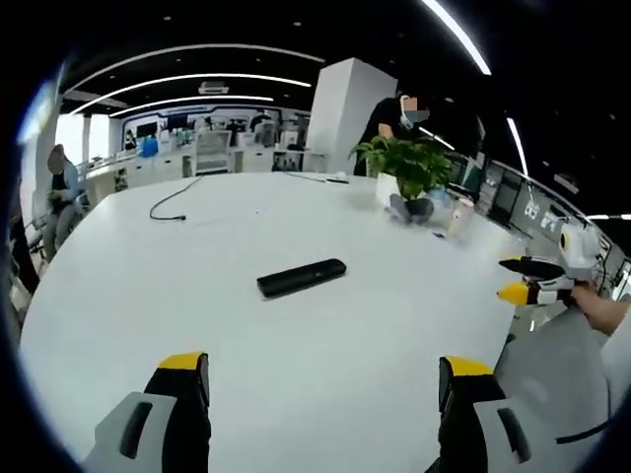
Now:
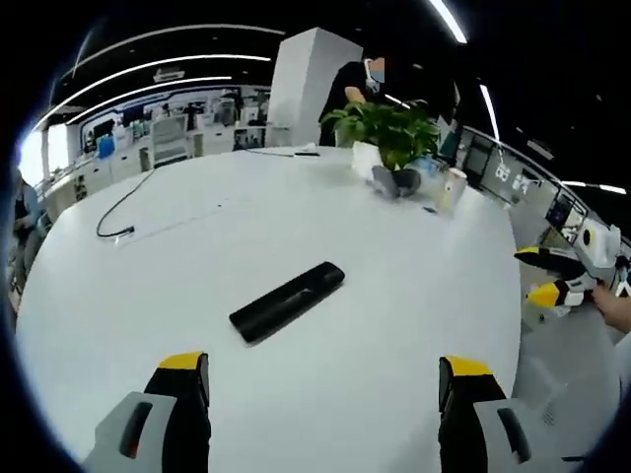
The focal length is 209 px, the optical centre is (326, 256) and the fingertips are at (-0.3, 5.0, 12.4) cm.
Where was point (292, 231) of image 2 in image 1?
[313, 236]
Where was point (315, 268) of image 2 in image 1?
[325, 261]
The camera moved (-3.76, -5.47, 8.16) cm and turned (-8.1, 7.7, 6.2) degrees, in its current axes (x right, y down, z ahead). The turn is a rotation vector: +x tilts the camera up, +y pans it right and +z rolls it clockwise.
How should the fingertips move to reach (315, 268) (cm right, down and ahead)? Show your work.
Match in image 1: (325, 261)
Lens distortion: small
Corrected for the turn = (325, 261) rotated by (8.1, -7.7, -6.2) degrees = (296, 233)
Parallax in y = 233 - 268 = -35 px
Pixels from centre = 233 - 256 = -23 px
Depth = (focal length · move down - pixels from centre · move ahead) / parallax = (209 · (-5.47) - (-23) · 8.16) / (-35) = (-1143.23 - (-187.68)) / (-35) = -955.55 / (-35) = 27.3 cm
Right of the camera ≈ -1.6 cm
Down from the camera ≈ 1.6 cm
Offset = (right, down, depth) - fingertips = (-1.6, 1.6, 27.3) - (-0.3, 5.0, 12.4) = (-1.3, -3.4, 14.9) cm
Between the fingers? no
